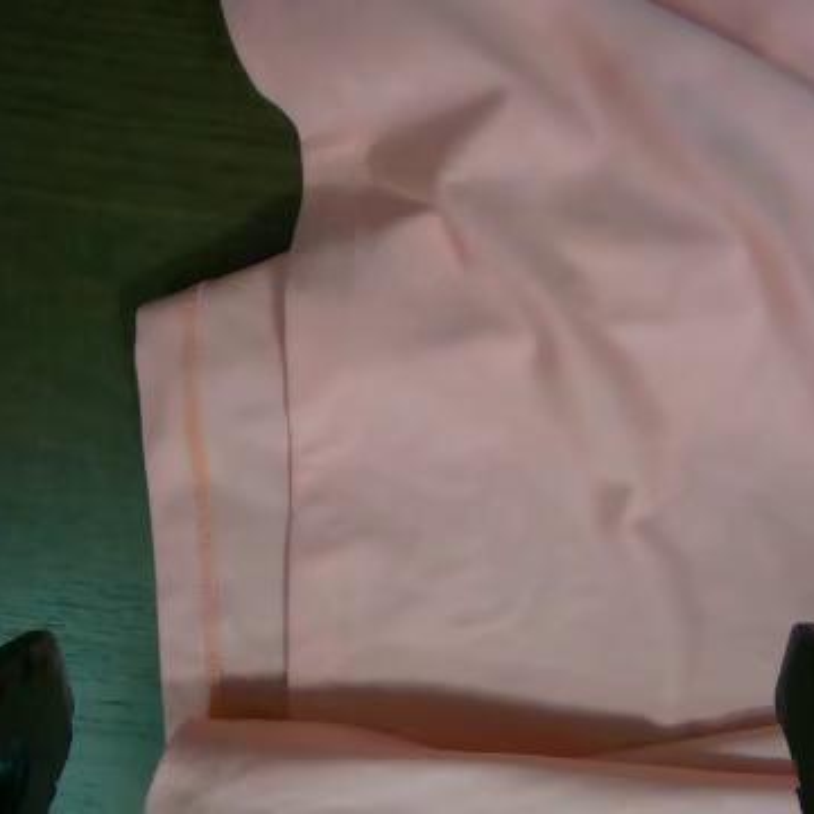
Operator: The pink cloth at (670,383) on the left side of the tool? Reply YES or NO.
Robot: NO
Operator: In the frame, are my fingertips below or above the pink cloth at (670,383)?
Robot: below
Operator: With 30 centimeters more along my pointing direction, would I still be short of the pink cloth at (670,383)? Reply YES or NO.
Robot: NO
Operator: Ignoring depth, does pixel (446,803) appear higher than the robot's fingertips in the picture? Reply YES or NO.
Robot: NO
